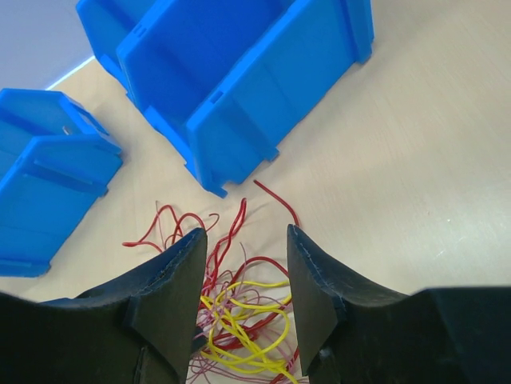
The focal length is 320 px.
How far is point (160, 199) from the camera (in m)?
0.38
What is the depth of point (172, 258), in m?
0.10
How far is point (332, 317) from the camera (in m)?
0.06
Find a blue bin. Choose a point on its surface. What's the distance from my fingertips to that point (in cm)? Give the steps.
Where the fingertips would meet: at (245, 235), depth ≈ 14.9 cm
Blue bin: at (59, 158), depth ≈ 35.9 cm
Forward = object depth - fingertip depth = 35.9 - 14.9 = 21.0 cm
Right of the fingertips ≈ -22.2 cm
Down from the fingertips ≈ -6.1 cm
Distance = √(forward² + right² + down²) = √(21.0² + (-22.2)² + (-6.1)²) = 31.2 cm
